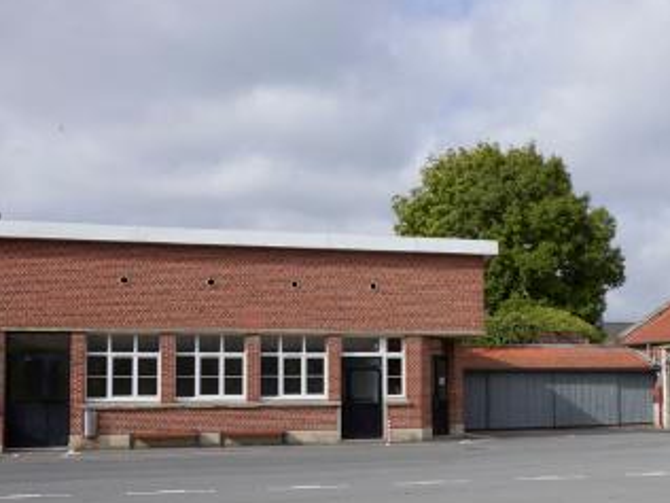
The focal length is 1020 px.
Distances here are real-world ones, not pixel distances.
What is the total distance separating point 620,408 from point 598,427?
56.4 inches

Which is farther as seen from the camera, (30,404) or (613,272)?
(613,272)

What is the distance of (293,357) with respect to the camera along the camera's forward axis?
92.0 feet

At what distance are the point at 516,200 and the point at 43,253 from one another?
26.6m

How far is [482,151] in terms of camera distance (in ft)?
164

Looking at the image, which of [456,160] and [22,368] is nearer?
[22,368]

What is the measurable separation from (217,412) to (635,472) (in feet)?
43.7

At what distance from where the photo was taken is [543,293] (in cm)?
4832

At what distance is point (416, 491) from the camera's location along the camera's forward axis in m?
14.2

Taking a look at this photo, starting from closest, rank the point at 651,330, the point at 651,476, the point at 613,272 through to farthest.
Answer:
the point at 651,476 → the point at 651,330 → the point at 613,272

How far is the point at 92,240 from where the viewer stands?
88.1 ft

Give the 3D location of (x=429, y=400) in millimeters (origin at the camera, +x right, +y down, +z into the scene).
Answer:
(2699, 4244, 28905)

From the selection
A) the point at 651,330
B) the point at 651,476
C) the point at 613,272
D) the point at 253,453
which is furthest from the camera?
the point at 613,272

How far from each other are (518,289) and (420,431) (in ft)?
66.9

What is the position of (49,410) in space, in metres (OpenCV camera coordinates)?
(-7.19, 4.07, 26.57)

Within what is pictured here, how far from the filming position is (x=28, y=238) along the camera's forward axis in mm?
26671

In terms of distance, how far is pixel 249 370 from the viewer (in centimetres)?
2749

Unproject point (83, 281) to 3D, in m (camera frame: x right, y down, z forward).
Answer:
(-6.33, 0.79, 26.77)

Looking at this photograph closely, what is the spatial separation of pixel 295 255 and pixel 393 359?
4024 mm

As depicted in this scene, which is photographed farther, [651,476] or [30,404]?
[30,404]

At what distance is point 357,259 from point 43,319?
8308 millimetres

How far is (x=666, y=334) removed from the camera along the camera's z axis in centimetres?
3467

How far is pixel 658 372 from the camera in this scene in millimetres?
34575
